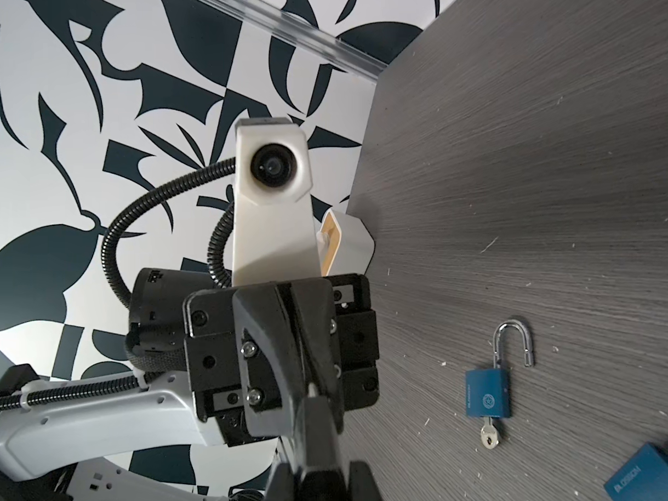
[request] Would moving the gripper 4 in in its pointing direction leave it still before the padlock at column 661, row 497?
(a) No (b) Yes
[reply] a
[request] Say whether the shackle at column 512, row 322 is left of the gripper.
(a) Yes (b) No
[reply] b
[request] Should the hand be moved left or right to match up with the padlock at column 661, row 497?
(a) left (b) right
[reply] b
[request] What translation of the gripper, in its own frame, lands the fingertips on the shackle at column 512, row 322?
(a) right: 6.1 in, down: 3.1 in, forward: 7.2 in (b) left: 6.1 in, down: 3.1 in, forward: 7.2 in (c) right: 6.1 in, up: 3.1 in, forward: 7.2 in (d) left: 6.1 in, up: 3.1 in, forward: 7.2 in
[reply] a
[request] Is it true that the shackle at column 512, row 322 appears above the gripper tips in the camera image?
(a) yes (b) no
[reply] a
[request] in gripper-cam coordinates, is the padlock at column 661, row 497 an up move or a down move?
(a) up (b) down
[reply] b
